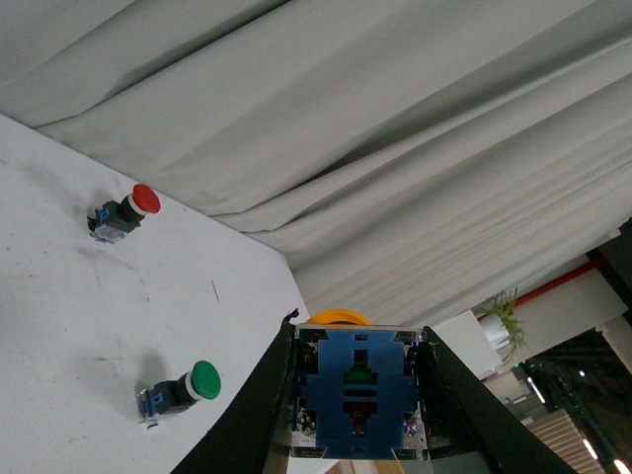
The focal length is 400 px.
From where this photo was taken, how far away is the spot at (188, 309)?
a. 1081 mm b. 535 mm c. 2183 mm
b
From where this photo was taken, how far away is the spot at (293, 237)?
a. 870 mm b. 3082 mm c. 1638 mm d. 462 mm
a
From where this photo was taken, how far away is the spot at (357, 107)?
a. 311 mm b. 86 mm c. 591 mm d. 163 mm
c
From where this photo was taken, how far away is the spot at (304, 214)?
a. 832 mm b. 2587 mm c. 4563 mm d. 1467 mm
a
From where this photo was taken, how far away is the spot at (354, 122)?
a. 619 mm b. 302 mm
a
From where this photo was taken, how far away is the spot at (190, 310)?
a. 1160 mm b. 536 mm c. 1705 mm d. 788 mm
b
